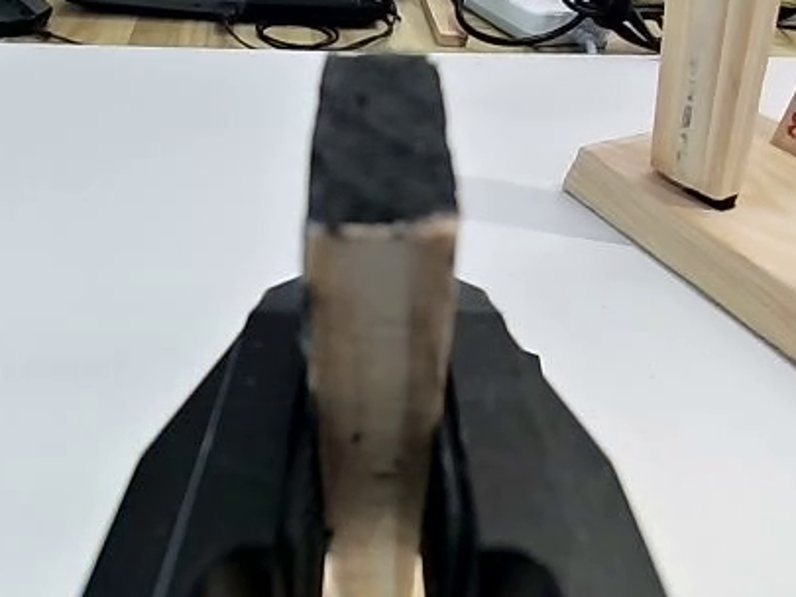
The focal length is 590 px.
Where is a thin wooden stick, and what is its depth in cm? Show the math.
Position in the image: (376, 354)
Opposite edges: (310, 384), (445, 390)
Apparent span = sqrt((445 - 310)^2 + (390 - 384)^2) = 135 px
Physical span ≈ 1.4 cm
Depth = focal length * physical span / apparent span = 590 * 1.4 / 135 = 6.1 cm
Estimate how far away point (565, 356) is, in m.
0.22
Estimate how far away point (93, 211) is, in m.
0.26
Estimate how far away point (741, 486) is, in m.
0.18
